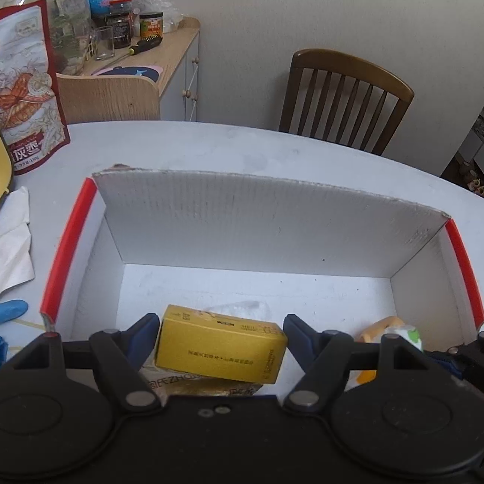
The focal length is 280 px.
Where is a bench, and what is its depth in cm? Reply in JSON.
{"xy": [229, 149], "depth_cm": 34.8}
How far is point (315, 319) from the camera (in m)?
0.23
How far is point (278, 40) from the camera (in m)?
0.72
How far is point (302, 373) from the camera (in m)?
0.21
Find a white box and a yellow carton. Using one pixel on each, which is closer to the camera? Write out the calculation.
White box: at (267, 219), depth ≈ 19.6 cm
Yellow carton: at (220, 344), depth ≈ 13.7 cm
Compare the depths: 13.7 < 19.6
Closer: yellow carton
